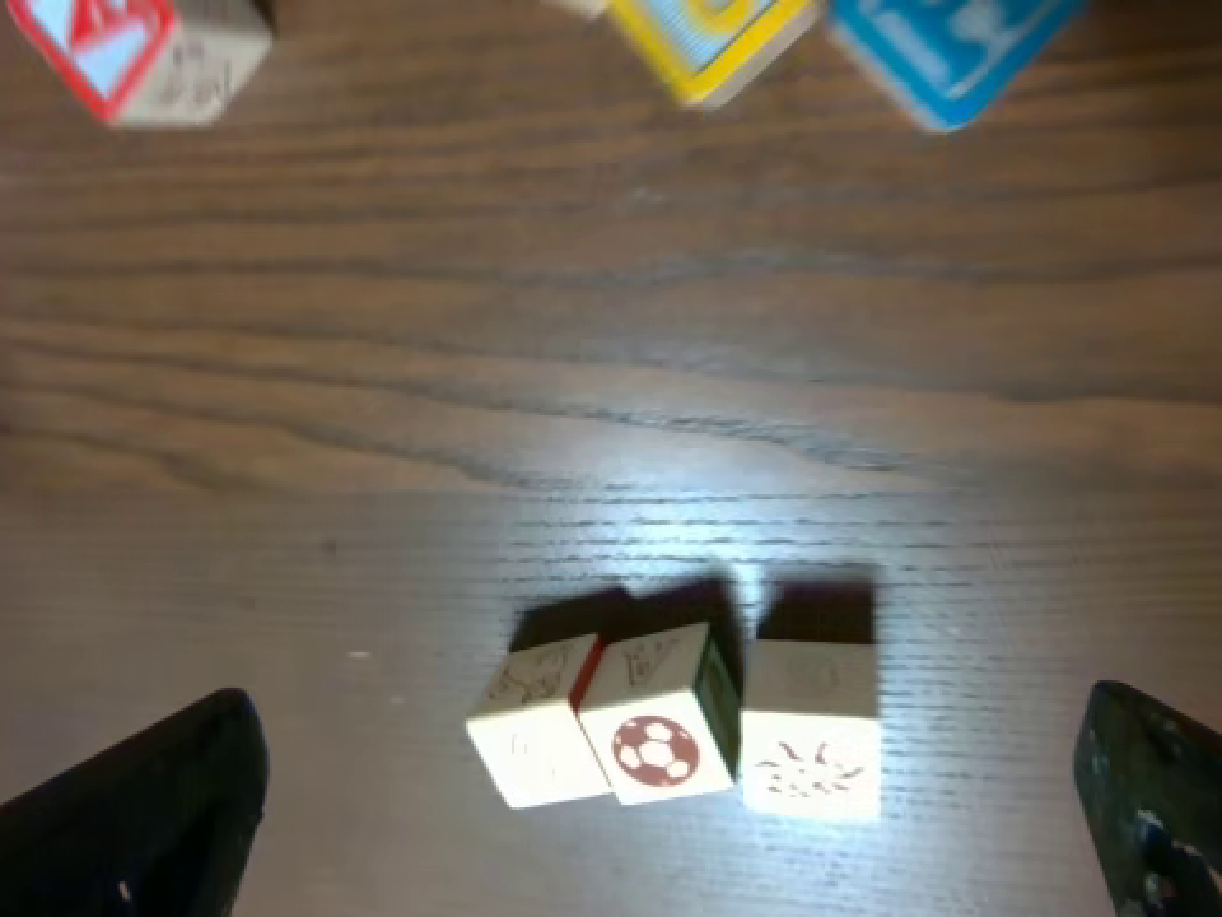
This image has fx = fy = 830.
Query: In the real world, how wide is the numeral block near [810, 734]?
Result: approx. 3 cm
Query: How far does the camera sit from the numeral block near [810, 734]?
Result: approx. 19 cm
